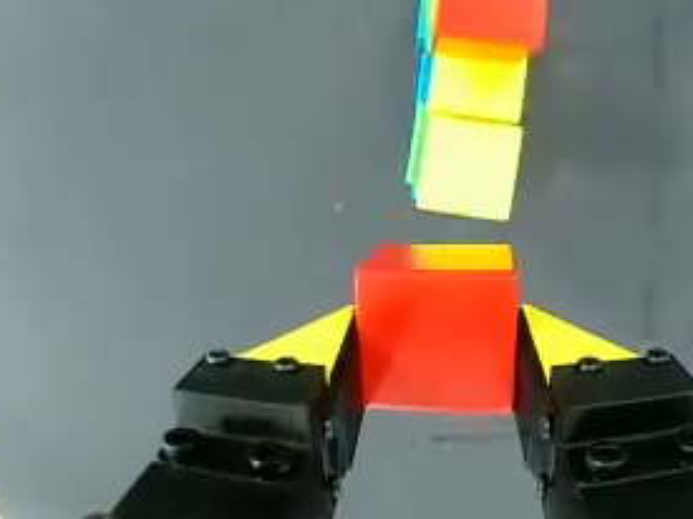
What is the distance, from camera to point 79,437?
32.4 cm

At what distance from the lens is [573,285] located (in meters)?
0.254

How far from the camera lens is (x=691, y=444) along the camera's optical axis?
0.068m

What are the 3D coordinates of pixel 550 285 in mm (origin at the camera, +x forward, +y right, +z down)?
(255, 101, 16)

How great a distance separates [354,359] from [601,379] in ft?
0.162

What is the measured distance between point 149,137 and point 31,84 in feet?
0.320

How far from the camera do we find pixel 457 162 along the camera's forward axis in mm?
162

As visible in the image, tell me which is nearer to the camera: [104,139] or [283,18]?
[283,18]

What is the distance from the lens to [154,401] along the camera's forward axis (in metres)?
0.305

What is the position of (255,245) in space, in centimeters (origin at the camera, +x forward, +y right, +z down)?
(27.2, -4.6, -0.6)

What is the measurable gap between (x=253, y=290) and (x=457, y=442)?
0.136 m

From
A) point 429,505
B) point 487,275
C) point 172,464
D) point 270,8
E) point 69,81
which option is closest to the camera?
point 172,464

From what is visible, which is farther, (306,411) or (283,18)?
(283,18)

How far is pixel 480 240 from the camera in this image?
0.255 metres

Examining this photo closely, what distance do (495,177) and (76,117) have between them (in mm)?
240

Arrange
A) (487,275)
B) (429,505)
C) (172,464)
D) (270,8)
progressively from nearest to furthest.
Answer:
(172,464) → (487,275) → (270,8) → (429,505)

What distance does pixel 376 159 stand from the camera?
0.832ft

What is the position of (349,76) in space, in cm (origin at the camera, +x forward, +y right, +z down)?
(24.7, 0.0, -8.7)

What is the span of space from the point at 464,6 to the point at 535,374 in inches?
3.70

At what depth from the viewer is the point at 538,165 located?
0.243 m

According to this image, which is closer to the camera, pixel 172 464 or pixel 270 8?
pixel 172 464

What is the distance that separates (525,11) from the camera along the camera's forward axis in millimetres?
123
